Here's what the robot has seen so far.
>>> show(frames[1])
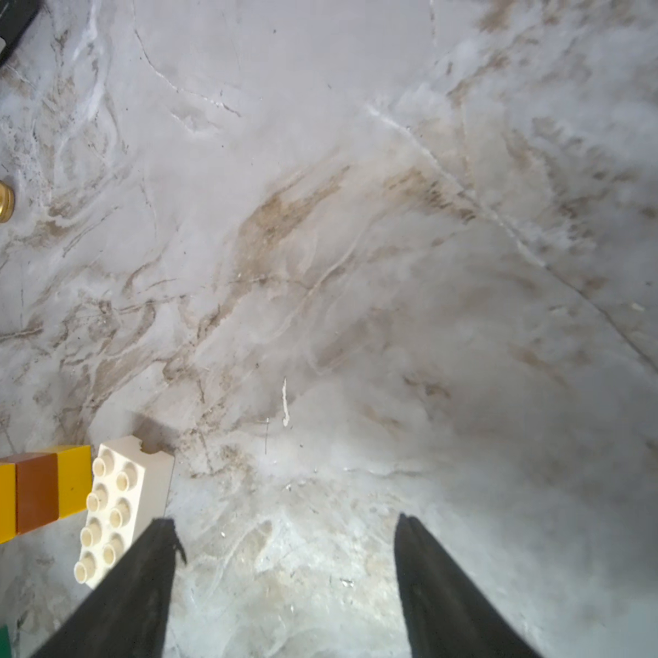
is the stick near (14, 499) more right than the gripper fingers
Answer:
nope
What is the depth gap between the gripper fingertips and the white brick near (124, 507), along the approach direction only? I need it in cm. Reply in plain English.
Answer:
The white brick near (124, 507): 5.3 cm.
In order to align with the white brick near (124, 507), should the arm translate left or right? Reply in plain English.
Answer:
My answer: left.
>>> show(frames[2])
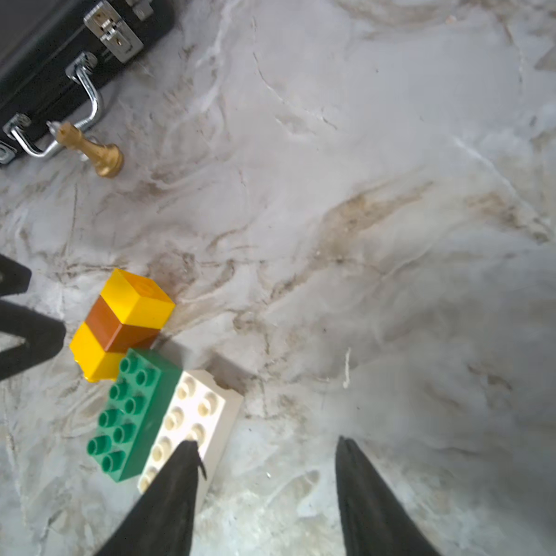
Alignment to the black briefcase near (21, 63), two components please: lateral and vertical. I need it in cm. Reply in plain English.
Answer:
Shift it 22.7 cm left and 12.3 cm up.
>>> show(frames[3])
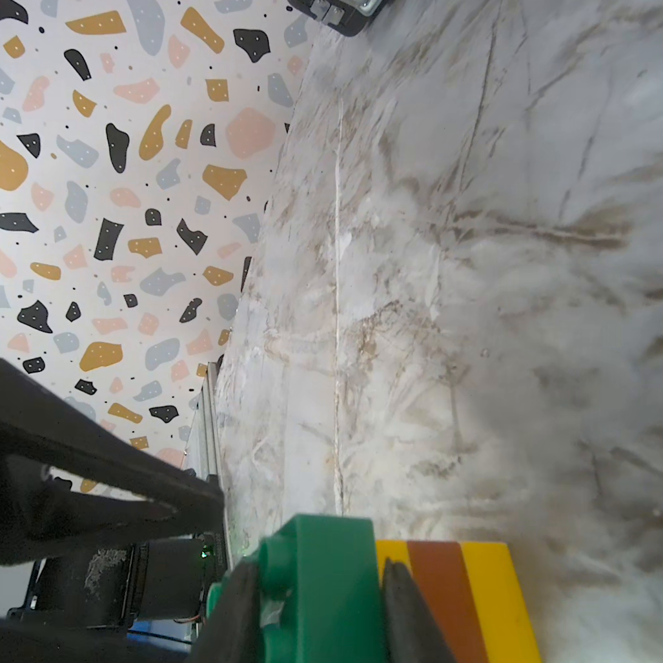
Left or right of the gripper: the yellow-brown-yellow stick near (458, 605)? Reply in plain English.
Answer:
Confirmed: right.
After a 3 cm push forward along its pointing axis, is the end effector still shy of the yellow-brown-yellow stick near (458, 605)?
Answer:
nope
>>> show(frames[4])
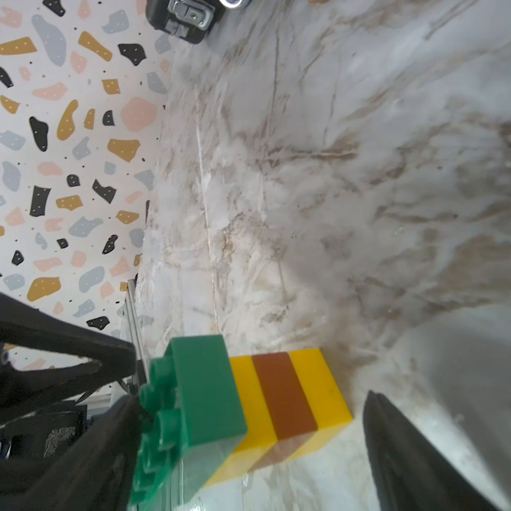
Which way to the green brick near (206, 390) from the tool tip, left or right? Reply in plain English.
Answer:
Left, as far as I can tell.
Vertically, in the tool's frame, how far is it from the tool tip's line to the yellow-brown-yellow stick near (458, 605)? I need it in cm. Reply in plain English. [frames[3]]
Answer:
You need 2.3 cm down.
